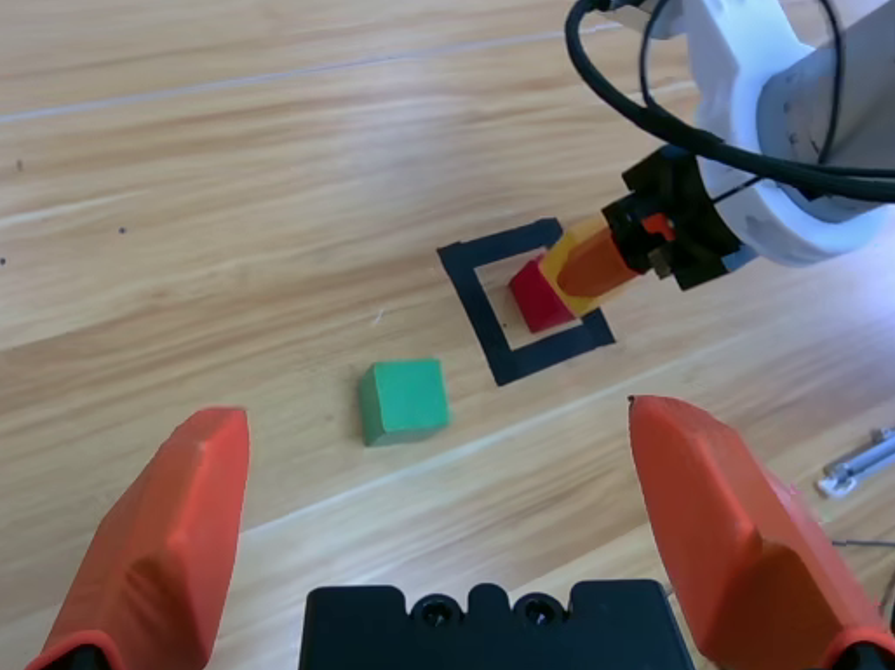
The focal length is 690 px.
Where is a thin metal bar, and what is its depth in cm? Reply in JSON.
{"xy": [887, 449], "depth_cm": 51.0}
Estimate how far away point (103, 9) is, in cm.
45.0
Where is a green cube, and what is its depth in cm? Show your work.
Position in the image: (404, 402)
Edge pixels: (357, 407), (447, 395)
Size in the image = √((447 − 357)² + (407 − 395)²) = 91 px
True size ≈ 5.5 cm
Distance from the camera = focal length × true size / size in the image = 690 × 5.5 / 91 = 41.7 cm
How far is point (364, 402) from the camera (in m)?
0.407
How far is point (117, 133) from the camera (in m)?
0.427
